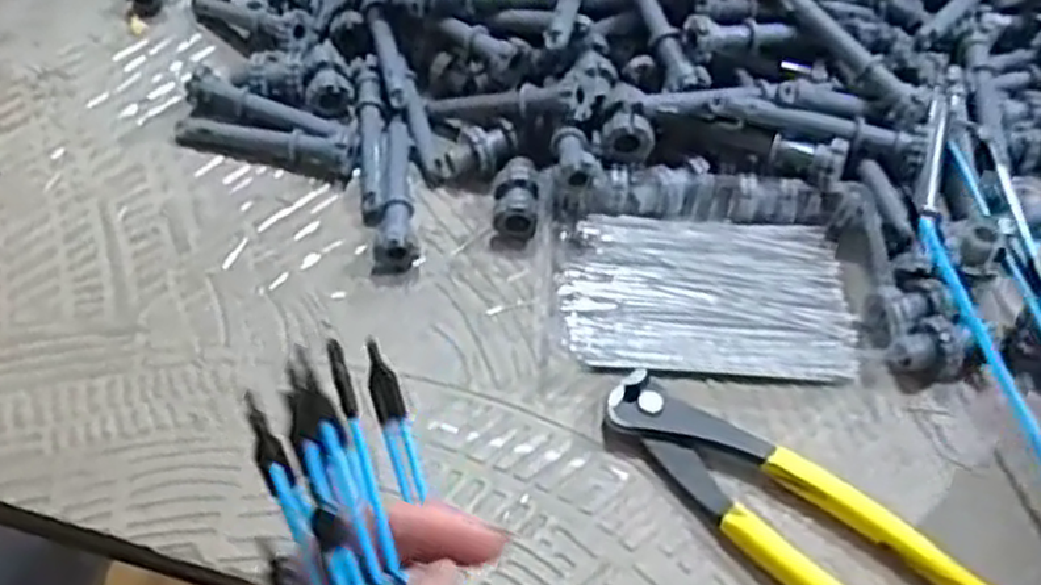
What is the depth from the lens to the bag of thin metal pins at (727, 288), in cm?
42.7
